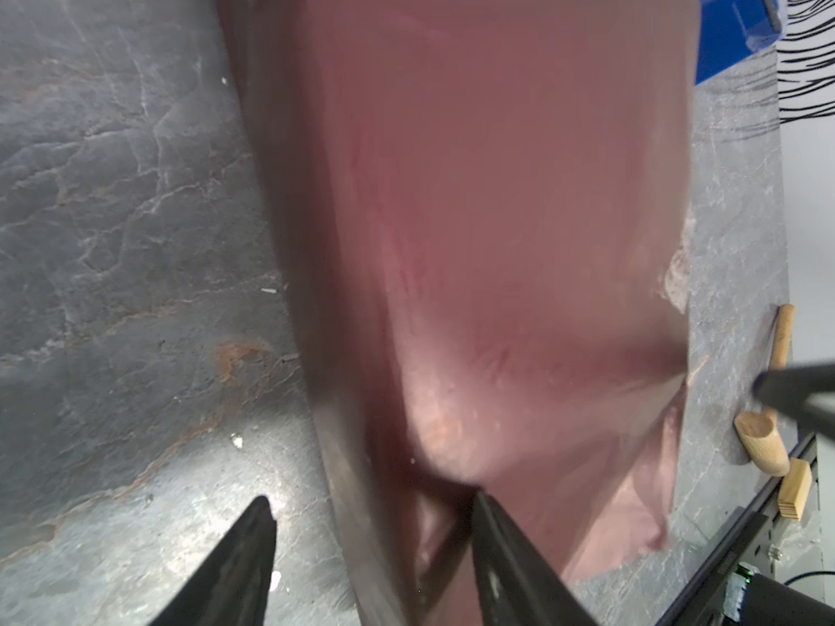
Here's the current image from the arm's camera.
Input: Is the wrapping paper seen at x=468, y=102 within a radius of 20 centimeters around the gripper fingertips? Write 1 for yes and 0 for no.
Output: 1
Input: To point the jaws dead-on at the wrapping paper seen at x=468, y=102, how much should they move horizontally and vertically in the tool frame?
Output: right: 2.1 centimeters / up: 8.7 centimeters
